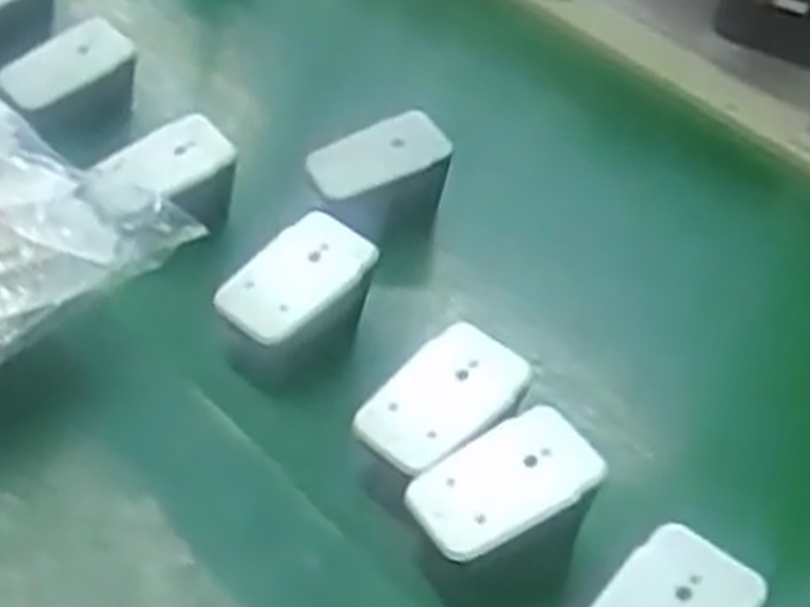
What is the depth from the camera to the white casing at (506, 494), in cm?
48.6
